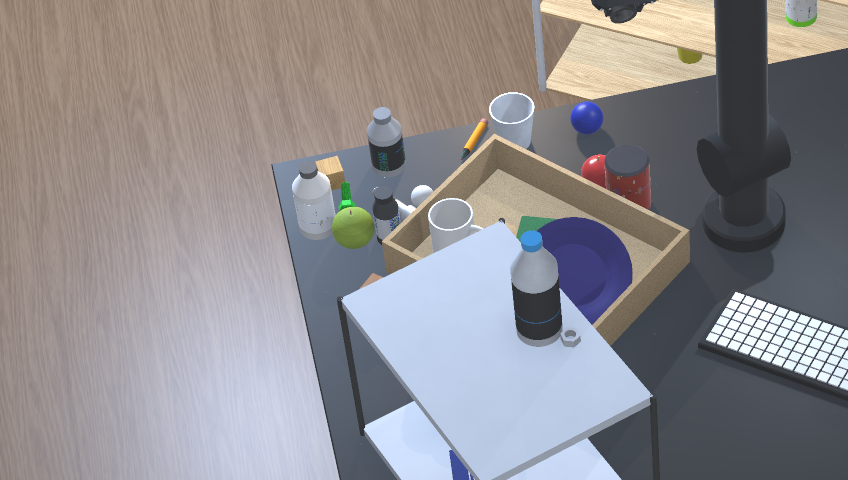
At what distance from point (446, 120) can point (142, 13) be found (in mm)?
804

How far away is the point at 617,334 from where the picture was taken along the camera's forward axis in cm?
419.3

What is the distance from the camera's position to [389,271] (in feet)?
14.224

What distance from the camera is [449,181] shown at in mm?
4369

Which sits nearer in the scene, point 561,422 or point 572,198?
point 561,422

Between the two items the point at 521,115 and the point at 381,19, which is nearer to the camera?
the point at 521,115

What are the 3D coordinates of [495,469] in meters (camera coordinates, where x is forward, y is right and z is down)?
(3.639, 0.099, 0.318)

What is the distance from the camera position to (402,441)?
4.075 meters

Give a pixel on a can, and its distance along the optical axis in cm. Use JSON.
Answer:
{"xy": [629, 174], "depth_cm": 429.6}

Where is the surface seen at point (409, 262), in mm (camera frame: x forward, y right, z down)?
(4274, -24, 37)

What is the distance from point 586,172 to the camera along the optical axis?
173.09 inches

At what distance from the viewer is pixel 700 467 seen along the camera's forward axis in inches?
157.81

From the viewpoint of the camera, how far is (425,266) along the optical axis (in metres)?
3.912

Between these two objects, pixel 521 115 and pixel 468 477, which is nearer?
pixel 468 477

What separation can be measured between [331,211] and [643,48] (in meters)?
1.528

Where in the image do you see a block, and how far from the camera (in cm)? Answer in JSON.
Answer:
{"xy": [332, 171], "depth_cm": 446.0}

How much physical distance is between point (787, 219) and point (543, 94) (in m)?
1.395

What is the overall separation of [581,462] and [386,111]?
755 mm

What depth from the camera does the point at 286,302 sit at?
5321 millimetres
